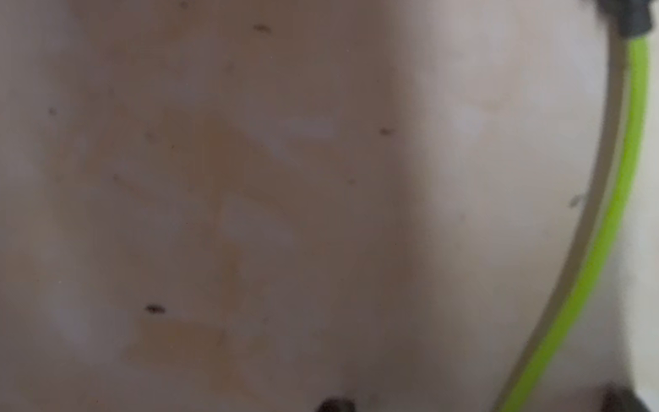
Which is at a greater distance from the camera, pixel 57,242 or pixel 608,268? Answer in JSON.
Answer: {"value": "pixel 57,242"}
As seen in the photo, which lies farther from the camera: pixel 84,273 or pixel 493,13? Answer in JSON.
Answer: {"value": "pixel 84,273"}
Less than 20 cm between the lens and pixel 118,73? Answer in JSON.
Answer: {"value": true}
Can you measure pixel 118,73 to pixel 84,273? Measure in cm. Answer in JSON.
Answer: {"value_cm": 3.6}
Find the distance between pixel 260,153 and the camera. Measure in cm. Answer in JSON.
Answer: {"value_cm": 8.5}
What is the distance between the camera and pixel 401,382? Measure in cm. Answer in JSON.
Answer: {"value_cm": 10.0}
